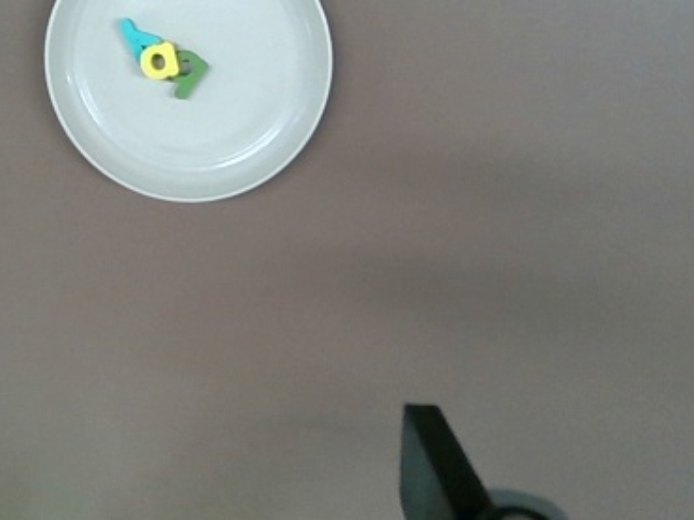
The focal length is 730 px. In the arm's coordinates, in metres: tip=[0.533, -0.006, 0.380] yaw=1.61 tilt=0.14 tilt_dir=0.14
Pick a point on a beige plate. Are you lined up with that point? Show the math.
Beige plate: at (257, 124)
Spot straight below the gripper: (215, 107)
Offset right in the image ~ 0.031 m
Offset up in the image ~ -0.013 m
Image right, in the arm's axes = (cos(yaw), sin(yaw)) = (cos(1.61), sin(1.61)) = (-0.039, 0.999)
Image up, in the arm's axes = (-sin(yaw), cos(yaw)) = (-0.999, -0.039)
Move = offset right * image right + offset up * image up = 0.031 * (-0.039, 0.999) + (-0.013) * (-0.999, -0.039) = (0.012, 0.031) m
Goal = tip + move = (0.533, -0.006) + (0.012, 0.031) = (0.545, 0.025) m
Distance to move = sqrt(0.012**2 + 0.031**2) = 0.033 m
Lined up (within 0.02 m)? 0.033 >= 0.02, so no
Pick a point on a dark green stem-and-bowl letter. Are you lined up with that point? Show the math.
Dark green stem-and-bowl letter: at (188, 79)
Spot straight below the gripper: (215, 107)
Offset right in the image ~ -0.018 m
Offset up in the image ~ 0.022 m
Image right, in the arm's axes = (cos(yaw), sin(yaw)) = (cos(1.61), sin(1.61)) = (-0.039, 0.999)
Image up, in the arm's axes = (-sin(yaw), cos(yaw)) = (-0.999, -0.039)
Move = offset right * image right + offset up * image up = -0.018 * (-0.039, 0.999) + 0.022 * (-0.999, -0.039) = (-0.021, -0.019) m
Goal = tip + move = (0.533, -0.006) + (-0.021, -0.019) = (0.512, -0.025) m
Distance to move = sqrt((-0.021)**2 + (-0.019)**2) = 0.028 m
Lined up (within 0.02 m)? 0.028 >= 0.02, so no
